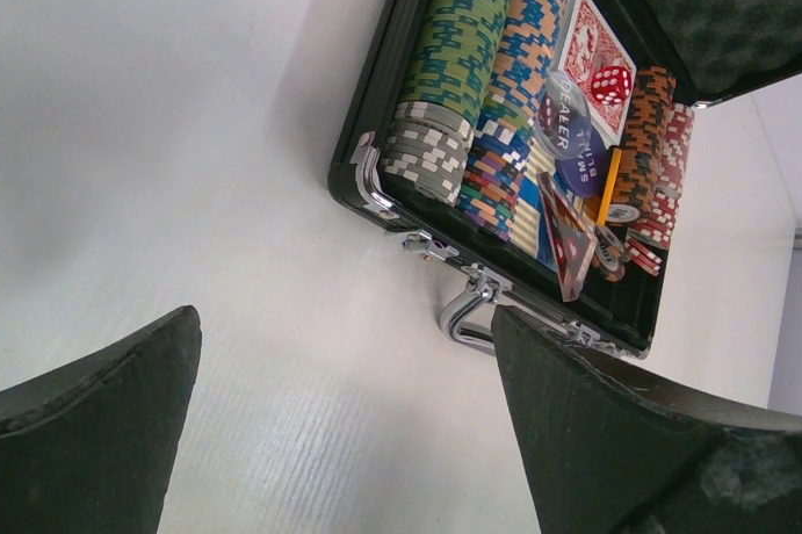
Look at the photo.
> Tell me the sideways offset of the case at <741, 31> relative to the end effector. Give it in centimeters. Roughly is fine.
About 27 cm to the right.
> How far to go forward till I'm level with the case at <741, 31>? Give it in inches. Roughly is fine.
Approx. 10 in.
